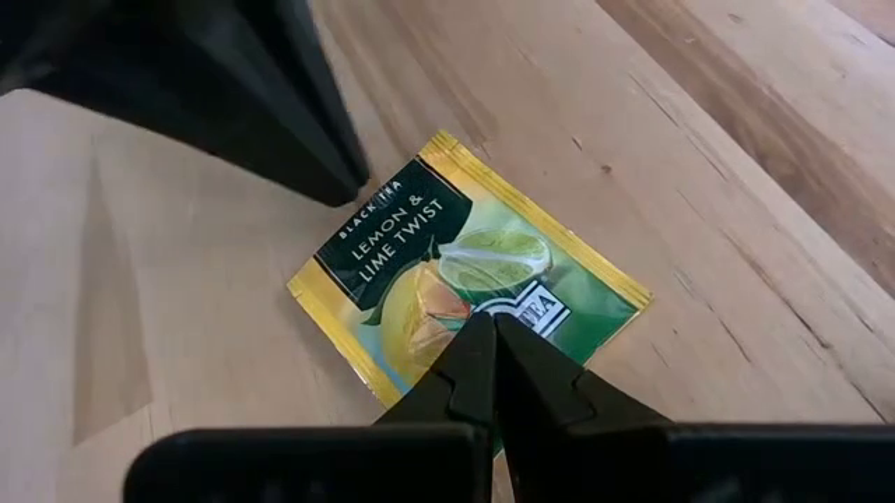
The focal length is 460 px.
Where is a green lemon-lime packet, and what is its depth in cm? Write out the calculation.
Location: (449, 250)
Endpoints: (371, 388), (546, 213)
Apparent size = sqrt((546 - 371)^2 + (388 - 213)^2) = 247 px
Real size: about 6.0 cm
Distance from the camera = focal length * real size / apparent size = 460 * 6.0 / 247 = 11.2 cm
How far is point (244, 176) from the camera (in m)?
0.14
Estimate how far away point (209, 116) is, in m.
0.10
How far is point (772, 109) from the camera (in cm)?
10.8
